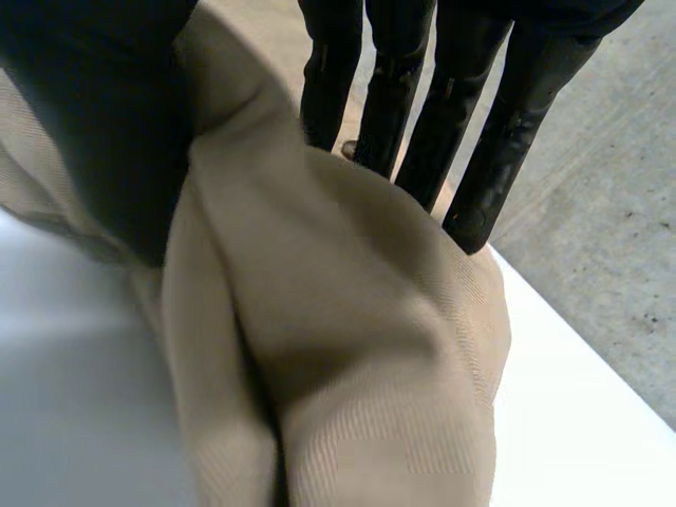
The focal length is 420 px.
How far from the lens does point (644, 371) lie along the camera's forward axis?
1.677ft

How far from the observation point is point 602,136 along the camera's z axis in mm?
554

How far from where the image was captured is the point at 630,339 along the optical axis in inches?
20.55

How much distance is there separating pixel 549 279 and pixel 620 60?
304 mm

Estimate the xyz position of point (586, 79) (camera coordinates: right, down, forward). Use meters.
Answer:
(0.347, -0.235, 0.567)

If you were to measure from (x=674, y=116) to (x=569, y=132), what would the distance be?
0.11 metres

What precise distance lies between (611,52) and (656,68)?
2.32 inches

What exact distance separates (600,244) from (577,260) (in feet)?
0.11

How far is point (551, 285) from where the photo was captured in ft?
1.90

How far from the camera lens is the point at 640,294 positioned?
518 millimetres

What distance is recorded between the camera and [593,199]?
556 mm

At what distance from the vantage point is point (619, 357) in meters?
0.53

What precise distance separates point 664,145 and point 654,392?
30.6cm

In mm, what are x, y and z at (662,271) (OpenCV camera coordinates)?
(404, 27, 507)

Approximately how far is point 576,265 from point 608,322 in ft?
0.27

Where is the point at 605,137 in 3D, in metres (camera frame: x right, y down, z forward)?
(0.363, -0.150, 0.551)

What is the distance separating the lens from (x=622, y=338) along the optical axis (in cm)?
52.6

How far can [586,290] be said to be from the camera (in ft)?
1.81
